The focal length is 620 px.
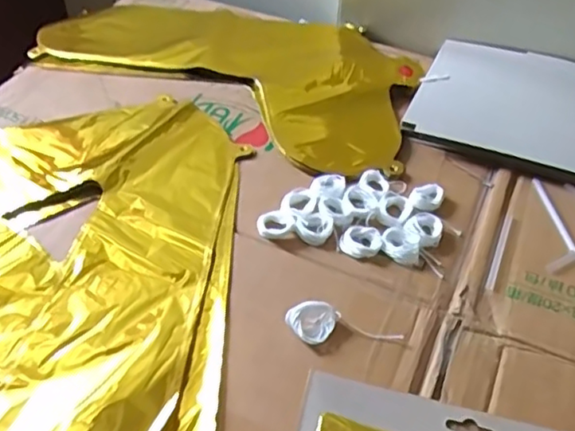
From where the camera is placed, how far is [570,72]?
0.629m

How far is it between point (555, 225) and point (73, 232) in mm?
376

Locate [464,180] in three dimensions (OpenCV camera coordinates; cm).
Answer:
(15.3, -3.0, 53.4)

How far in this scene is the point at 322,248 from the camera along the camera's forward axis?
470 millimetres

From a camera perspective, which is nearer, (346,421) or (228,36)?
(346,421)

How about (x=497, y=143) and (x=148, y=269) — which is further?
(x=497, y=143)

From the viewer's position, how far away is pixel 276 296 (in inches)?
17.08

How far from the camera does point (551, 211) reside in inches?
19.85

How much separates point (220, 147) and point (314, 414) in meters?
0.267

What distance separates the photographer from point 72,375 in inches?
14.80

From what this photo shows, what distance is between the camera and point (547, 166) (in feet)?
1.797

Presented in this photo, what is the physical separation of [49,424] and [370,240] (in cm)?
25.2

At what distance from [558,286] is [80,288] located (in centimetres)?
34.2

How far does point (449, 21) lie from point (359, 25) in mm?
114

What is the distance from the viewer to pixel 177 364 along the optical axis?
391mm

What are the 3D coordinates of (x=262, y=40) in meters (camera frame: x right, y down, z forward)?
(-0.027, -0.190, 0.670)

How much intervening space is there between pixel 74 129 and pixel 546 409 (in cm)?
44.8

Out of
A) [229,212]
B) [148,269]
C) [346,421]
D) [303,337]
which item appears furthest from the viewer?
[229,212]

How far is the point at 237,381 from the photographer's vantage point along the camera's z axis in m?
0.385

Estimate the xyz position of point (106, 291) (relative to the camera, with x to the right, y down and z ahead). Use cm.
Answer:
(-12.6, 5.3, 43.0)

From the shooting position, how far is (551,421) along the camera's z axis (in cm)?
37.4

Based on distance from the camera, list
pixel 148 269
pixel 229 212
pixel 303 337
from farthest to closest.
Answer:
pixel 229 212 → pixel 148 269 → pixel 303 337

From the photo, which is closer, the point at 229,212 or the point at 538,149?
the point at 229,212
